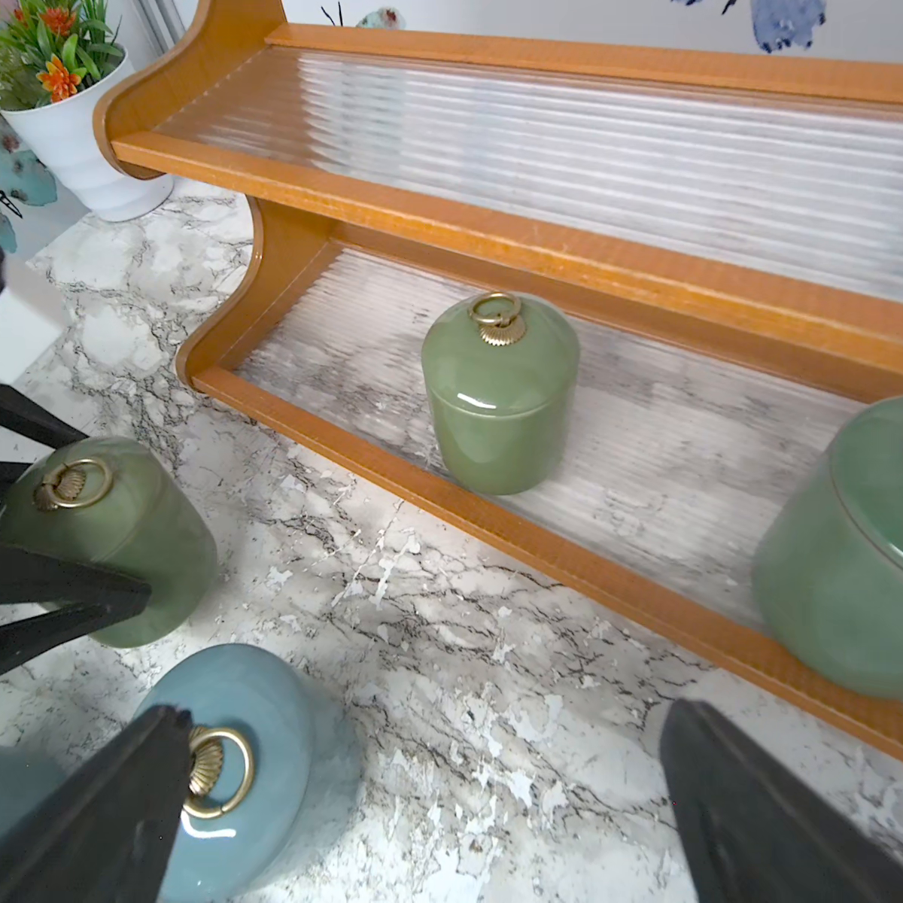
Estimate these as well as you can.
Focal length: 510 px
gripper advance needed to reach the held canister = 11.2 centimeters
